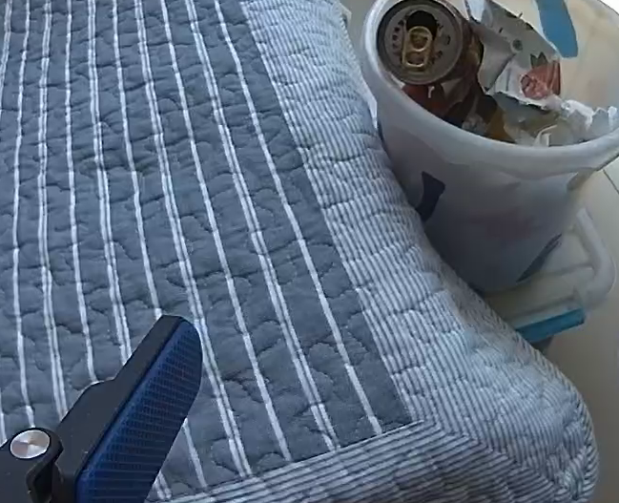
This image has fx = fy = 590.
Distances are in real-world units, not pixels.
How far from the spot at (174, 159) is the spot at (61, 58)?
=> 16.9 cm
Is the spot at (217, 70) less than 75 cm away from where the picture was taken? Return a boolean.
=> true
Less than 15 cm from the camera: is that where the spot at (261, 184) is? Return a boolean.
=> false
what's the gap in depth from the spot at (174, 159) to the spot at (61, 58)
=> 6.8 cm
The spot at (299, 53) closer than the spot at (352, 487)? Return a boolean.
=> false
